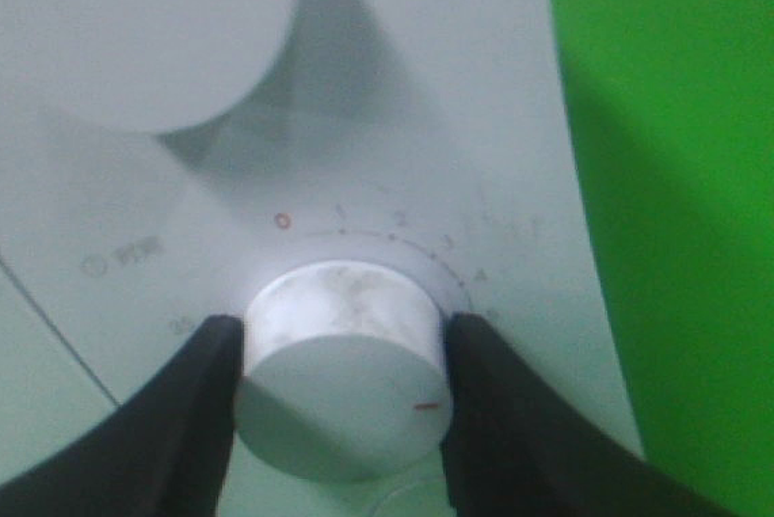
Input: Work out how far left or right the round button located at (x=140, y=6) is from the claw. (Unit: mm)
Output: Just about 24 mm left.
